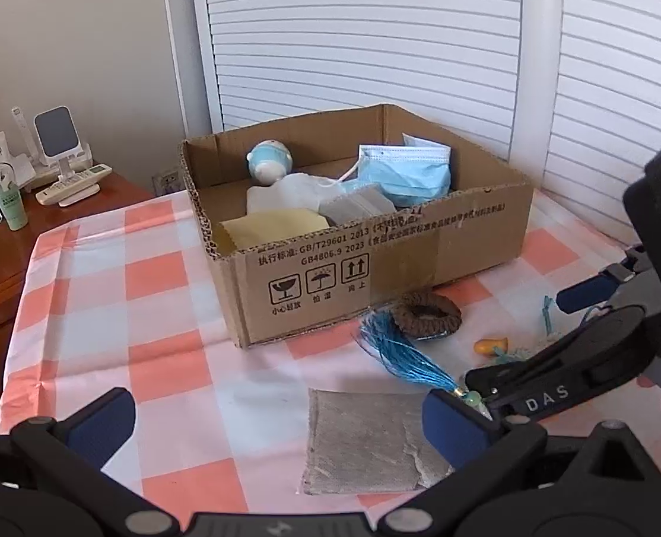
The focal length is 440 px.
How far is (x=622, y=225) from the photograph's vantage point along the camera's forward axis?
45.6cm

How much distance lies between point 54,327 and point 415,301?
0.934 ft

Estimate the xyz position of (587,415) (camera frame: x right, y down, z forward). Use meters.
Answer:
(0.168, 0.090, 0.239)

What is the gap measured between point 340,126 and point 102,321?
1.113ft

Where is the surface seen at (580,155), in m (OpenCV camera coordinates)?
(0.305, -0.138, 0.462)

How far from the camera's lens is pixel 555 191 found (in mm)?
510

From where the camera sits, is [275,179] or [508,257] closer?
[508,257]

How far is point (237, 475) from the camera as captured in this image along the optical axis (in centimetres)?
21.9

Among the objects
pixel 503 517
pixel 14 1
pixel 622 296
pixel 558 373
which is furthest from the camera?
pixel 14 1

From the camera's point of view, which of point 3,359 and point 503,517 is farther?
point 3,359

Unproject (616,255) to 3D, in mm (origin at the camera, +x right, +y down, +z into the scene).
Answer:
(284, -16, 371)

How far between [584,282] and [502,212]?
83 mm

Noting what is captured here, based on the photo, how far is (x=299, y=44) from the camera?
73.7cm

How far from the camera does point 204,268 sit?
37.3 centimetres

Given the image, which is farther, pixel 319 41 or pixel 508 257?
pixel 319 41

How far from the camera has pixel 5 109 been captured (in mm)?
675

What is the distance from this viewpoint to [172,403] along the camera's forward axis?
258 millimetres

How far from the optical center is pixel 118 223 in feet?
1.449

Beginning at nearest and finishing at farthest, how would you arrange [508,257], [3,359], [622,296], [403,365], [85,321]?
[622,296], [403,365], [85,321], [508,257], [3,359]

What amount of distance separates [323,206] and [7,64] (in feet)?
2.531

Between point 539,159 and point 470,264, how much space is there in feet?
0.860

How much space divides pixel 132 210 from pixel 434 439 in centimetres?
43.8

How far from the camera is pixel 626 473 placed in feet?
0.222
